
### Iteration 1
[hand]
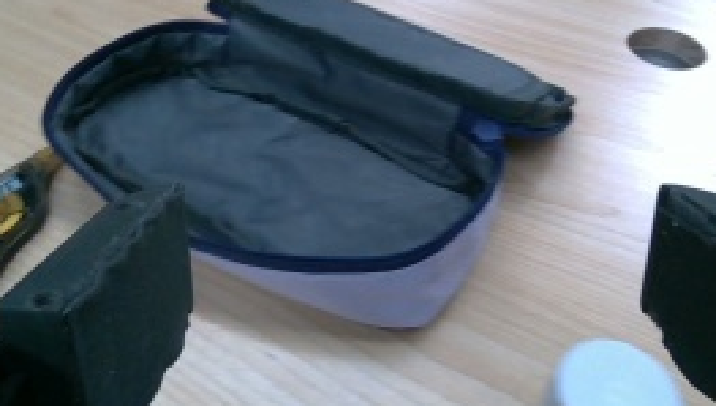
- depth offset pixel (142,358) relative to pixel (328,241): -183 mm
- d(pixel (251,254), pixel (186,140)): 106 mm
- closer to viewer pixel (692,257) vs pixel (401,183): Pixel (692,257)

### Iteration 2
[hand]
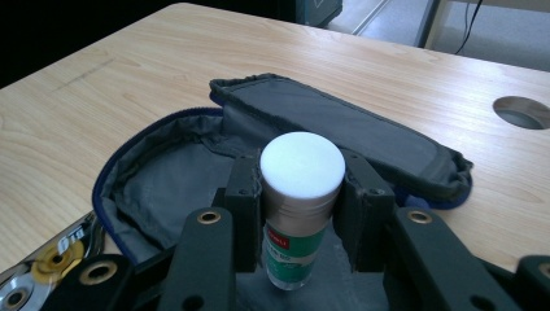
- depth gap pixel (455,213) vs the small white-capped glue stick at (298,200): 119 mm

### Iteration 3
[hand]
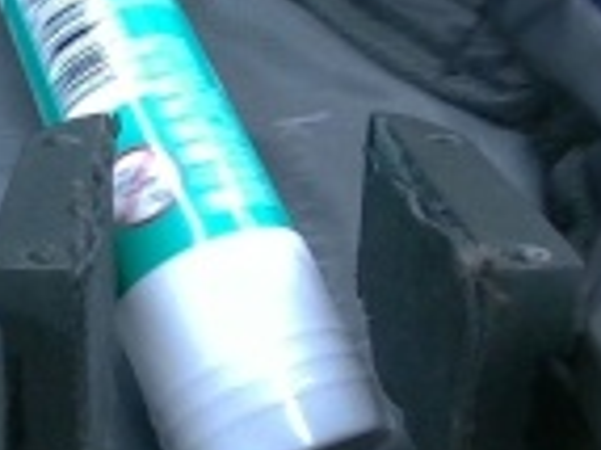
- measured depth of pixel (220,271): 91 mm
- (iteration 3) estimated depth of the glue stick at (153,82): 98 mm

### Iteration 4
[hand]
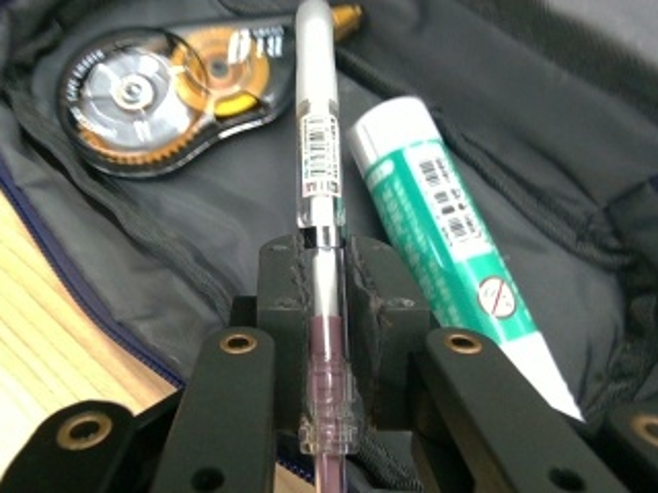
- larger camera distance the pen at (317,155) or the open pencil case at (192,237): The open pencil case
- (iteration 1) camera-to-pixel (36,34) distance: 395 mm
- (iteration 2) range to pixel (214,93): 249 mm
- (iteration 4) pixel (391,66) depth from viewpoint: 152 mm
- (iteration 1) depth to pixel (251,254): 228 mm
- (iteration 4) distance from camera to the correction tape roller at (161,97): 133 mm
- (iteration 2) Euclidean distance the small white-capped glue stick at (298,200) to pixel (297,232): 16 mm
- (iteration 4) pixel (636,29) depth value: 120 mm
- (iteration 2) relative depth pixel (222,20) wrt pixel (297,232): 364 mm
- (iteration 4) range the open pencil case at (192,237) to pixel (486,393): 98 mm
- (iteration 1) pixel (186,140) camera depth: 307 mm
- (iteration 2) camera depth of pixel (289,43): 387 mm
